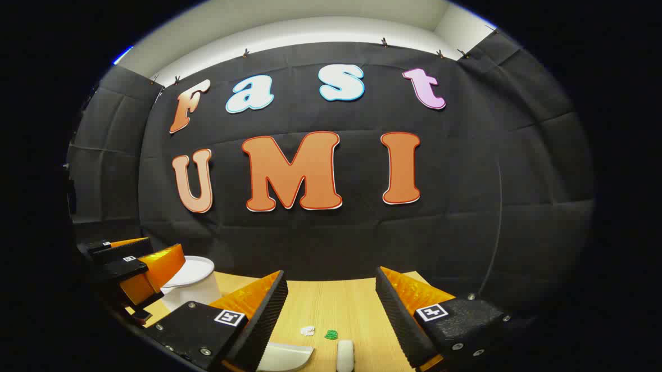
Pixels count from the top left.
<question>Need depth of the green scrap at x=331, y=335 from the camera.
A: 7 centimeters
B: 34 centimeters
C: 20 centimeters
D: 12 centimeters</question>
<answer>B</answer>
<question>Which is farther out, the spot at x=344, y=321 or the spot at x=213, y=182?
A: the spot at x=213, y=182
B: the spot at x=344, y=321</question>
<answer>A</answer>
<question>is the spot at x=280, y=323 closer than 80 centimeters to the camera
A: Yes
B: No</question>
<answer>A</answer>
<question>How far is the white scrap at x=307, y=330 located from the spot at x=391, y=75?
A: 208 centimeters
B: 113 centimeters
C: 384 centimeters
D: 707 centimeters</question>
<answer>B</answer>
<question>Is the table at x=345, y=307 farther from the camera than the white scrap at x=307, y=330, or is it the other way around?
A: the table
B: the white scrap</question>
<answer>A</answer>
<question>If I'm looking through this camera, how far away is the spot at x=290, y=170?
A: 63 centimeters
B: 137 centimeters
C: 294 centimeters</question>
<answer>A</answer>
<question>Estimate the camera's range to the spot at x=352, y=177.
A: 36 centimeters
B: 20 centimeters
C: 65 centimeters</question>
<answer>C</answer>
<question>how far between the green scrap at x=331, y=335 and the spot at x=344, y=321
A: 5 centimeters
B: 13 centimeters
C: 8 centimeters</question>
<answer>C</answer>
